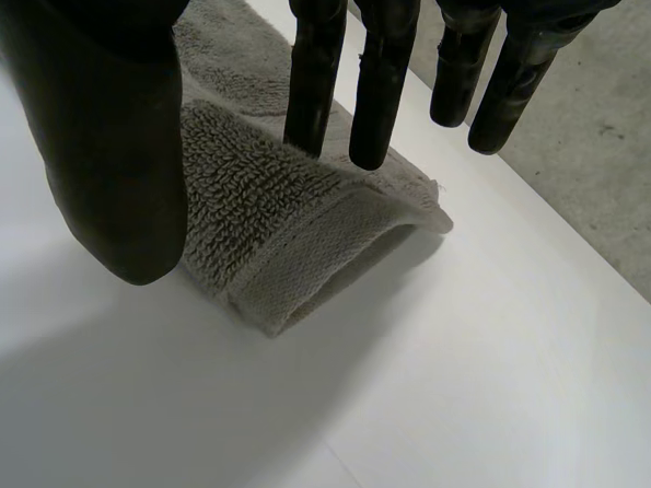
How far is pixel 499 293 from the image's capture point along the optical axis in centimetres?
35.7

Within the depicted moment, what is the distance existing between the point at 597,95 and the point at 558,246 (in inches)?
7.69

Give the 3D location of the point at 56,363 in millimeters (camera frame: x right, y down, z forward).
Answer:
(-107, 48, 168)

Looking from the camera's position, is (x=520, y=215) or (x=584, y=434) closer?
(x=584, y=434)

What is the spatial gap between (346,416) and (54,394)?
0.436ft

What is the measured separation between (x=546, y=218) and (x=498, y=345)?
0.266 metres

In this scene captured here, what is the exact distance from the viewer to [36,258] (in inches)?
7.24

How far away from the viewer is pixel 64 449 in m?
0.155

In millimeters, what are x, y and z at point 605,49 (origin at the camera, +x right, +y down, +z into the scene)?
(327, -227, 506)

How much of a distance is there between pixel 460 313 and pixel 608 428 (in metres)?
0.150

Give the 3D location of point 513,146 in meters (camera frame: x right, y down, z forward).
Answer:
(0.252, -0.131, 0.580)

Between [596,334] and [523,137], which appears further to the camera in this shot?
[523,137]

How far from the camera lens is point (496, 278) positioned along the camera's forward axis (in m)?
0.369

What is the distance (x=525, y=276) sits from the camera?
0.399 metres

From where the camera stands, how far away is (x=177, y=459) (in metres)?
0.172

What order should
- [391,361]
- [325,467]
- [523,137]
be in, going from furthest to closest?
[523,137] → [391,361] → [325,467]

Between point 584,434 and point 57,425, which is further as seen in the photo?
point 584,434

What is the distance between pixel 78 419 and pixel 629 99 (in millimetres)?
612

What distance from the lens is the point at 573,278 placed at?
45.5cm

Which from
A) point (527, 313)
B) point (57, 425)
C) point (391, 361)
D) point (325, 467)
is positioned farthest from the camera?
point (527, 313)

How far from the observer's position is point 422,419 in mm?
245

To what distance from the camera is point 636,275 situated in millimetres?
541
